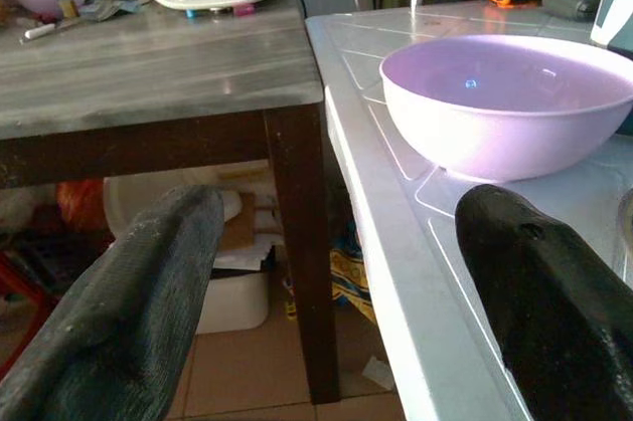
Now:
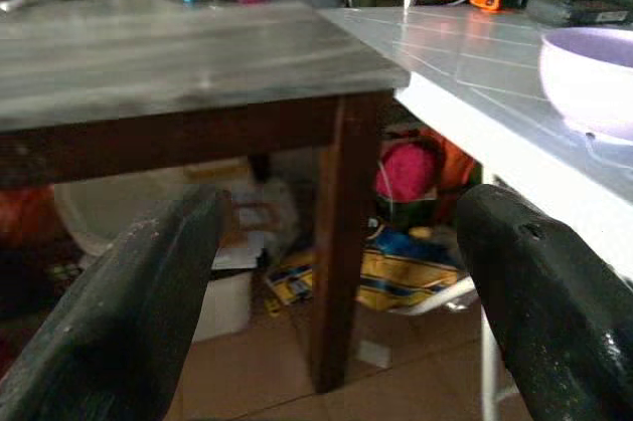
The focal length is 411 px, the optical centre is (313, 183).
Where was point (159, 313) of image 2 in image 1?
on the gripper
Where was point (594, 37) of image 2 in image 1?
[488, 46]
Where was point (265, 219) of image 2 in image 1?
[277, 223]
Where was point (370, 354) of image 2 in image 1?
[374, 371]
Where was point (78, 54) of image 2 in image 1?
[48, 75]
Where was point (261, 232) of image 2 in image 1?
[269, 235]
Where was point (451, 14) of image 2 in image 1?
[456, 13]
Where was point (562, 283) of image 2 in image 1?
on the gripper
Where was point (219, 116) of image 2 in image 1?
[132, 132]
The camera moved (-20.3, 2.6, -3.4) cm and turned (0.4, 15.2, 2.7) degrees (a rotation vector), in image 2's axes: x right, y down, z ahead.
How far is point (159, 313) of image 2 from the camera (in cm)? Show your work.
Match in image 1: it moves with the camera, so can't triangulate
Depth by eye ≈ 6.5 cm
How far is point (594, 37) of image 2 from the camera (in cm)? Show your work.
Match in image 1: (488, 46)
Lens distortion: small
Without the rotation = (488, 46) rotated by (-0.4, -15.2, -2.7) degrees = (364, 54)
Shift in x = 364 - 594 = -230 px
Pixels from centre = 364 - 313 = 51 px
Depth = (focal length · move right - pixels from centre · move ahead) / shift = (411 · (-20.3) - 51 · (-3.4)) / (-230) = (-8343.3 - (-173.4)) / (-230) = -8169.9 / (-230) = 35.5 cm
